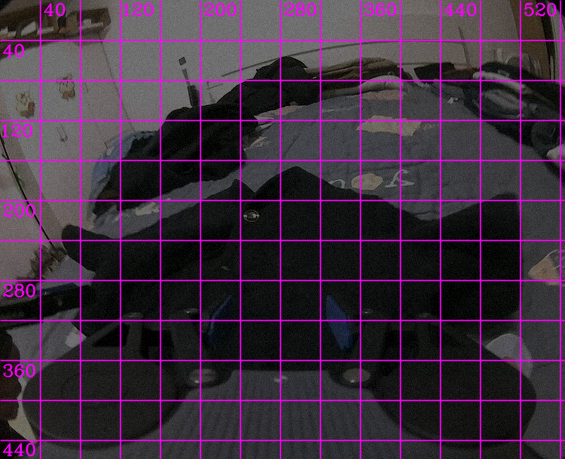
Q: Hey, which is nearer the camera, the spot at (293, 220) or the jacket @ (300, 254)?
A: The jacket @ (300, 254).
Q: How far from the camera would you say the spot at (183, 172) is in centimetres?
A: 70.5 centimetres.
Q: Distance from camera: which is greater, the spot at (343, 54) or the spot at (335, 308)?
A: The spot at (343, 54).
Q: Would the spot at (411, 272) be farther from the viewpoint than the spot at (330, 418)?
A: Yep.
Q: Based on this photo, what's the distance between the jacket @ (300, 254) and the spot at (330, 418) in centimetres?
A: 23.8 centimetres.
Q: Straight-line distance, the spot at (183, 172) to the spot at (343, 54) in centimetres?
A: 140.0 centimetres.
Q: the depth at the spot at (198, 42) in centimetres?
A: 154.6 centimetres.
